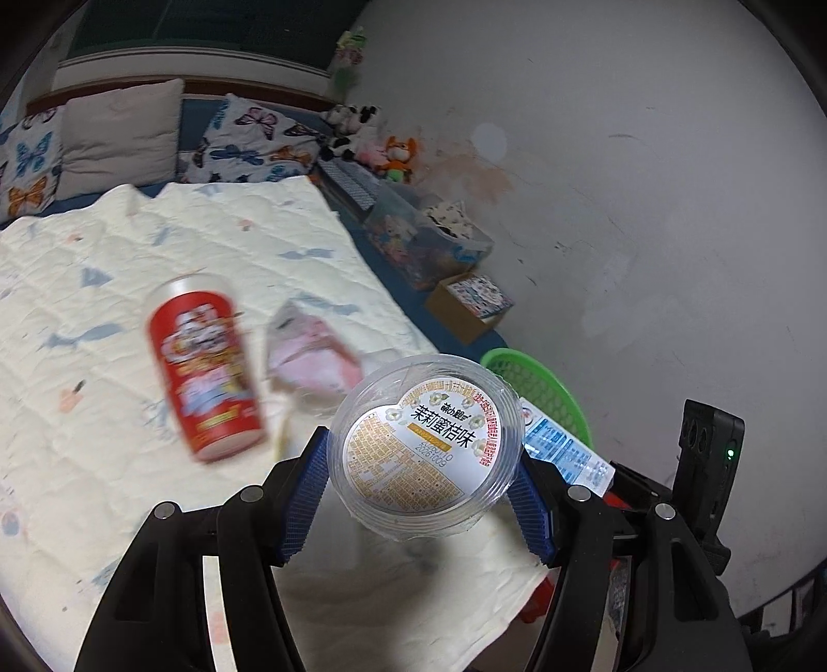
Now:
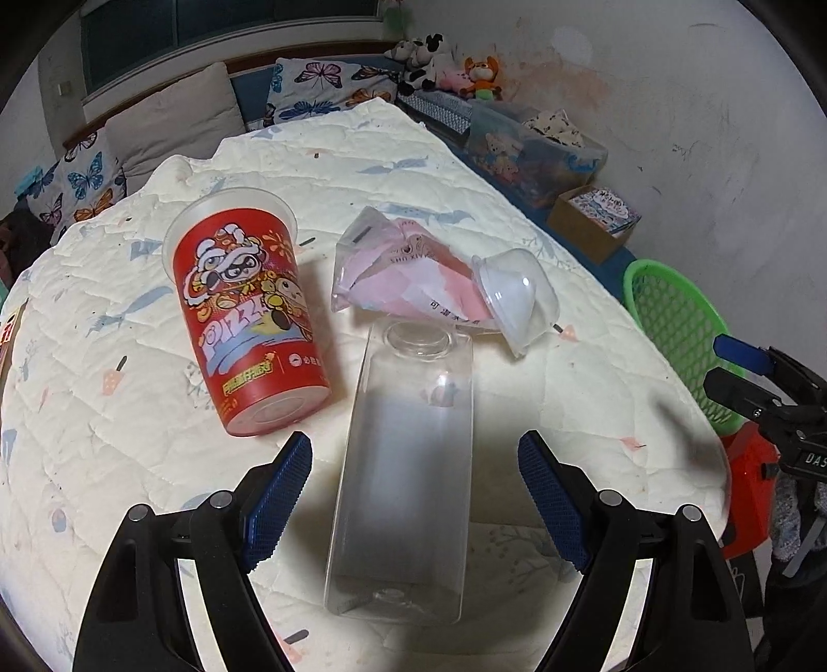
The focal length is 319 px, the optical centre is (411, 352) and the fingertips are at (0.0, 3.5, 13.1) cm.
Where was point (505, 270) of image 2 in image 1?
[382, 364]
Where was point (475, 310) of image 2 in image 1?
[357, 391]
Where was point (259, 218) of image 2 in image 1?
[222, 301]
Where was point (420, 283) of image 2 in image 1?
[324, 368]
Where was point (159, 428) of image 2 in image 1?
[119, 449]
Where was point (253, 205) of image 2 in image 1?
[220, 290]
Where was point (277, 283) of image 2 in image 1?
[237, 356]
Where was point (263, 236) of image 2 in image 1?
[227, 318]
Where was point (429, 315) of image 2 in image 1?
[329, 392]
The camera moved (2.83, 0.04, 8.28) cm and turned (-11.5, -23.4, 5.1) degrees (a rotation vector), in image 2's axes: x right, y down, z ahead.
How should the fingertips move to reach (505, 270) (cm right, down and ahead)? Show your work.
Match in image 1: (382, 364)
Lens distortion: too large to triangulate
Depth by eye ≈ 17.1 cm
Right of the camera ≈ 5.3 cm
Down from the camera ≈ -4.6 cm
From the fingertips = (right, down, depth) − fingertips = (5.3, -4.6, 17.1) − (0.0, 3.5, 13.1) = (5.3, -8.1, 4.0) cm
If I closed now, would that point be between the fingertips? no
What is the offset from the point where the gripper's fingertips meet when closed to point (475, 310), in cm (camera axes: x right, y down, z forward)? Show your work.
Match in image 1: (357, 391)
Lens distortion: small
Without the rotation = (357, 391) rotated by (11.5, 23.4, -5.1) degrees = (490, 325)
Parallax in x = 490 − 475 = 15 px
Pixels from centre = 490 − 411 = 79 px
Depth = (focal length × move right − pixels from centre × move ahead) / parallax = (319 × 2.83 − 79 × 8.28) / 15 = (902.77 − 654.12) / 15 = 248.65 / 15 = 16.6 cm
Right of the camera = (x − centre x) × depth / focal length = (475 − 411) × 16.6 / 319 = 3.3 cm
Down from the camera = (y − centre y) × depth / focal length = (310 − 352) × 16.6 / 319 = -2.2 cm
From the fingertips = (right, down, depth) − fingertips = (3.3, -2.2, 16.6) − (0.0, 3.5, 13.1) = (3.3, -5.7, 3.5) cm
If I closed now, would that point be between the fingertips? no
